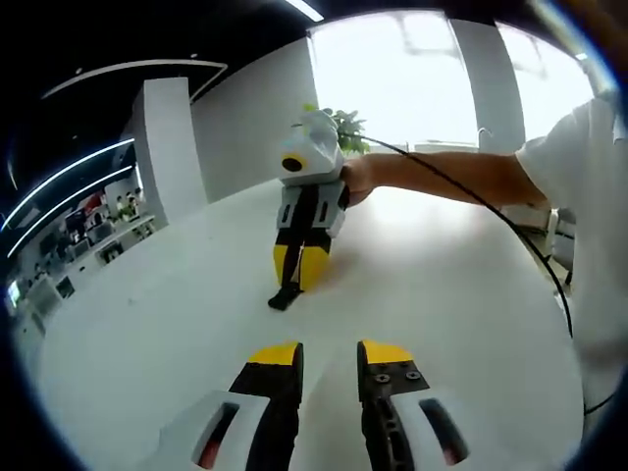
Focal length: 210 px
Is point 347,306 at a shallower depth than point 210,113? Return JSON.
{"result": true}
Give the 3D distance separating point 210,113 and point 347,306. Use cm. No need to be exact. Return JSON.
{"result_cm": 340}
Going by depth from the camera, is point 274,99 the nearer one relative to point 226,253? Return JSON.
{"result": false}
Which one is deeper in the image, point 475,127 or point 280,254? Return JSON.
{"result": "point 475,127"}
